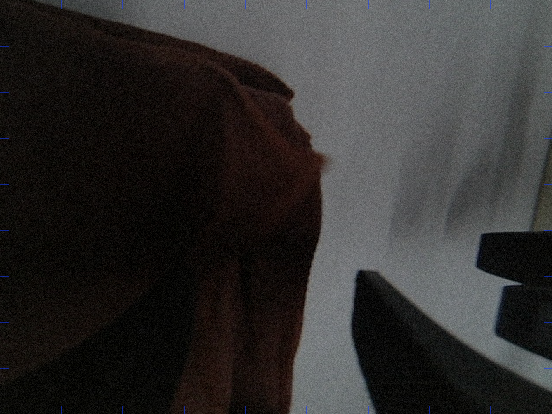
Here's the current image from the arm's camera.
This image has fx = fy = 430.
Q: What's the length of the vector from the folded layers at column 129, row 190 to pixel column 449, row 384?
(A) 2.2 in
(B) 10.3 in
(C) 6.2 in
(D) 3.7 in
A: D
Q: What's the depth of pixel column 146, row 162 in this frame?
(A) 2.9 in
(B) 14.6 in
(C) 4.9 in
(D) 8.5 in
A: C
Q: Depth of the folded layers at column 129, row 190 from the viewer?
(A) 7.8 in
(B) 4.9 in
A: B
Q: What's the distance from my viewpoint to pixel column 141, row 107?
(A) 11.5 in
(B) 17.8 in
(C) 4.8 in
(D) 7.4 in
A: C
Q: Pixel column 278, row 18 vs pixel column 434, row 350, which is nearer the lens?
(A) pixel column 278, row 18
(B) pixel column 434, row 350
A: B
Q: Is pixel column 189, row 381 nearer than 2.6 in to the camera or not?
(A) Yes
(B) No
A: B
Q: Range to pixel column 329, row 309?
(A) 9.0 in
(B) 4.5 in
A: A
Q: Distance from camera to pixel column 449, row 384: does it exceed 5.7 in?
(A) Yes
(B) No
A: B
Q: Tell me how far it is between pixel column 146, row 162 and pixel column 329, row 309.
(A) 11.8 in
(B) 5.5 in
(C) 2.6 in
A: B
